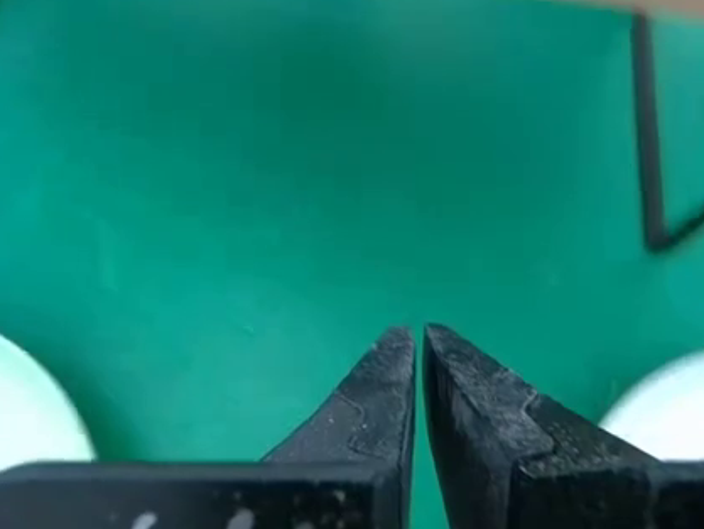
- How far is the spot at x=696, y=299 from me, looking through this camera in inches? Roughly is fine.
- About 11 inches
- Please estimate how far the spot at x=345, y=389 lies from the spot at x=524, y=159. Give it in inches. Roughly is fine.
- About 10 inches
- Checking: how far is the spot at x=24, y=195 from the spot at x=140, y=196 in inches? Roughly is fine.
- About 2 inches
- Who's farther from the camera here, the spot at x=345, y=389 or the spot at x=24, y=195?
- The spot at x=24, y=195
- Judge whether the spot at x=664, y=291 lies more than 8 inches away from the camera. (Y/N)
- Y
